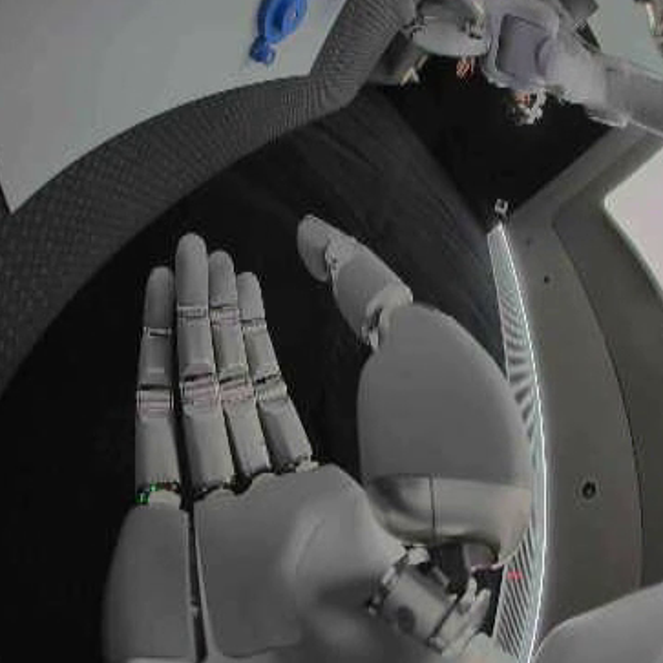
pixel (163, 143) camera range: 16.6 centimeters.
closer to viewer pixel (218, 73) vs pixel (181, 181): Pixel (218, 73).
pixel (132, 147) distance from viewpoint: 13.6 centimeters.
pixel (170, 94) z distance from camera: 13.3 centimeters.
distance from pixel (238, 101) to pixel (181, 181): 10.1 centimeters.
